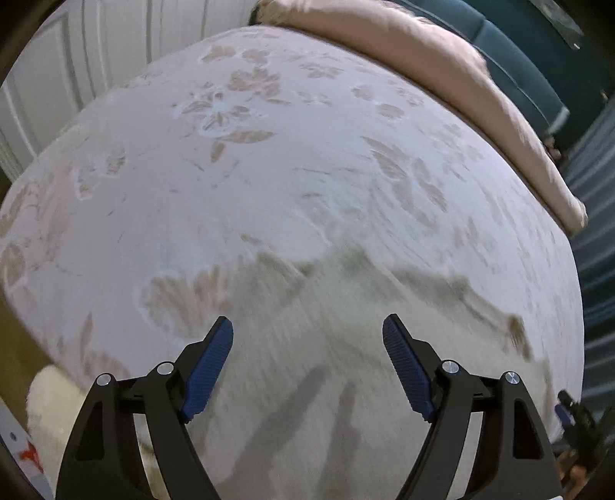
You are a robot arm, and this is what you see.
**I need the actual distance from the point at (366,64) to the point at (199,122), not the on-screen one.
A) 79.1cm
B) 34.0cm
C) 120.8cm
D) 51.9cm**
D

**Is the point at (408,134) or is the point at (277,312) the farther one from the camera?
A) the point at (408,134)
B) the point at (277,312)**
A

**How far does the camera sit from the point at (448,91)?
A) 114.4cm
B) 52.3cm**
B

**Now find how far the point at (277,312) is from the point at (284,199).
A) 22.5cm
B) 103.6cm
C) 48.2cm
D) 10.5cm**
D

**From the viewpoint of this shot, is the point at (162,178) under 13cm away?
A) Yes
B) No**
B

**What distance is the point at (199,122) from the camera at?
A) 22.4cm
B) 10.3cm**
A

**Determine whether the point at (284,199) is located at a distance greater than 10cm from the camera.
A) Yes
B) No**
A

